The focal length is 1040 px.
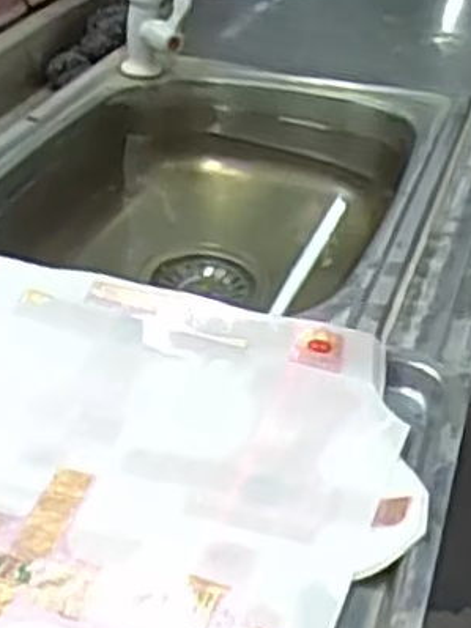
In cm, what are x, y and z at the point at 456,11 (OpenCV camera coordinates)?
(26.0, -35.9, 125.0)

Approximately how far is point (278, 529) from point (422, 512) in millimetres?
65

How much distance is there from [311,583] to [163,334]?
0.19m

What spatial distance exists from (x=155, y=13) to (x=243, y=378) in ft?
1.77

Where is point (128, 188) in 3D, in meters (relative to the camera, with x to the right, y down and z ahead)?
(-0.106, -0.125, 1.025)

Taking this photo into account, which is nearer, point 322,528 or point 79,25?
point 322,528

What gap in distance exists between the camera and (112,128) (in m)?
1.00

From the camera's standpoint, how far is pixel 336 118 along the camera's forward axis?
0.99 m

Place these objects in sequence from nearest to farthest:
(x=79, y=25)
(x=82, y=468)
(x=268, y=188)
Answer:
(x=82, y=468) < (x=268, y=188) < (x=79, y=25)

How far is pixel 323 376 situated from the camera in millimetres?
568

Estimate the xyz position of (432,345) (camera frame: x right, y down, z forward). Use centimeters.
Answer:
(11.1, 1.8, 60.4)

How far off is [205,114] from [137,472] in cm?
59.4

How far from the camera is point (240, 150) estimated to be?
1048 mm

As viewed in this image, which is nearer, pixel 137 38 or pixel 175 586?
pixel 175 586

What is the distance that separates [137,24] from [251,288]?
0.31 m

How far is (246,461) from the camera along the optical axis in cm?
51.8

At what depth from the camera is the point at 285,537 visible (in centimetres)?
47.3

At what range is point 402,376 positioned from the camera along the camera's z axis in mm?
561

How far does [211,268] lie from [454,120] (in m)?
0.26

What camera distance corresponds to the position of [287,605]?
1.422ft

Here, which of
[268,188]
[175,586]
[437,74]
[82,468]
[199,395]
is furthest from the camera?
[437,74]

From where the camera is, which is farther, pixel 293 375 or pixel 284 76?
pixel 284 76

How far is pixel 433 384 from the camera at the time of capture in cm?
55.3
